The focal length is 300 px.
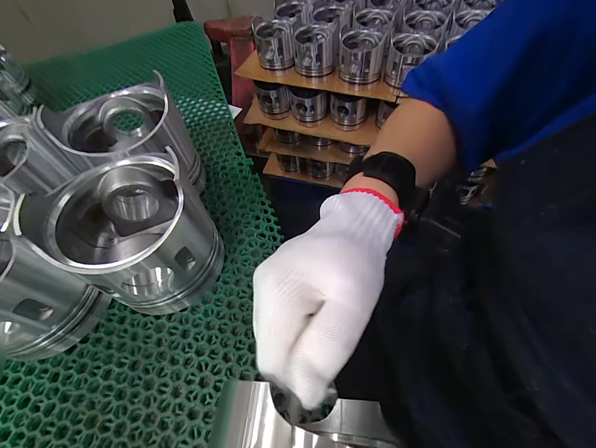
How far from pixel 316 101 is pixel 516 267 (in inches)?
25.89

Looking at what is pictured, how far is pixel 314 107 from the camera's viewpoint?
0.770 meters

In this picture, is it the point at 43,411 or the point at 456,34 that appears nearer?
the point at 43,411

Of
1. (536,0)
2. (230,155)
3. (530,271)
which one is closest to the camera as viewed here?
(530,271)

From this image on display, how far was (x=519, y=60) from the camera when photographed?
247mm

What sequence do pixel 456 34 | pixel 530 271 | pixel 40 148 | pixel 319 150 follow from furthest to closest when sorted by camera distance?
pixel 319 150
pixel 456 34
pixel 40 148
pixel 530 271

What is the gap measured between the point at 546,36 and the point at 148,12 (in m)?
1.249

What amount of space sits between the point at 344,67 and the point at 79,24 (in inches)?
51.06

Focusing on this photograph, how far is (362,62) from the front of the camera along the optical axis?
2.134ft

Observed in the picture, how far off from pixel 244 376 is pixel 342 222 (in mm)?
147

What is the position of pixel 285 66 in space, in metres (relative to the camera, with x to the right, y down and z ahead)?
(-0.032, -0.394, 0.741)

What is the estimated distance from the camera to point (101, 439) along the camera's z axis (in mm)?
216

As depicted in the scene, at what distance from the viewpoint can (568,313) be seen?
0.555 feet

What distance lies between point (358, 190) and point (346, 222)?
3.8 cm

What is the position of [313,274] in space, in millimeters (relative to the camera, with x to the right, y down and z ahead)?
(8, 26, 157)

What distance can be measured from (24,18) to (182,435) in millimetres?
1947

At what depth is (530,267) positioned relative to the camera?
0.611 ft

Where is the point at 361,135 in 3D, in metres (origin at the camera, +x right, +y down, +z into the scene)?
(0.167, -0.231, 0.775)

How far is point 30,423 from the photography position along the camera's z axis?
0.224m

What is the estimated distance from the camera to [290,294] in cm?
15.4

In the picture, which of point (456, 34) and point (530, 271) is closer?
point (530, 271)

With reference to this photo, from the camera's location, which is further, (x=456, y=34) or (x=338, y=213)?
(x=456, y=34)

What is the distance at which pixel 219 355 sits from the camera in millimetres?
242
